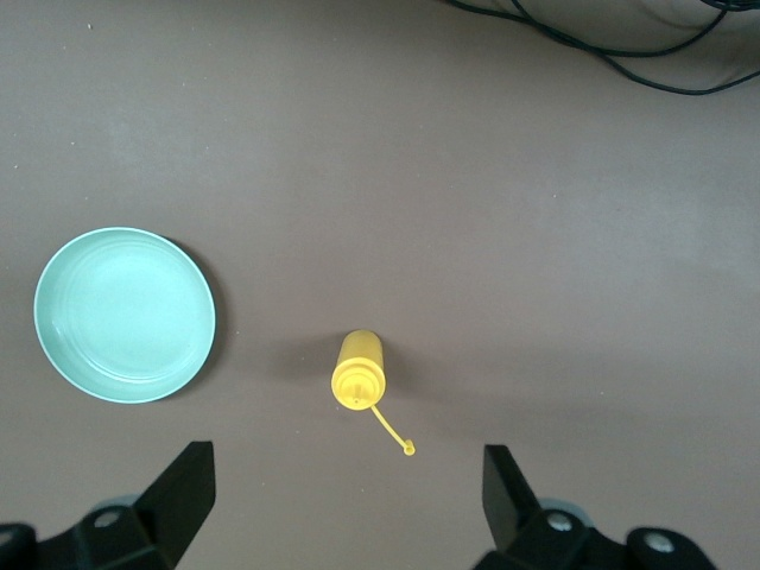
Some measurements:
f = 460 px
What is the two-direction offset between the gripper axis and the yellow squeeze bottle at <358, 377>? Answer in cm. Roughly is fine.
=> Go 1 centimetre to the left and 4 centimetres down.
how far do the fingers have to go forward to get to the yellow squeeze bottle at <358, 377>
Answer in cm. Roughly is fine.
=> That'd be 22 centimetres.
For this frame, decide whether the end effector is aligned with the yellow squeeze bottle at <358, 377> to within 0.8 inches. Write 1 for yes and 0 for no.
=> 0
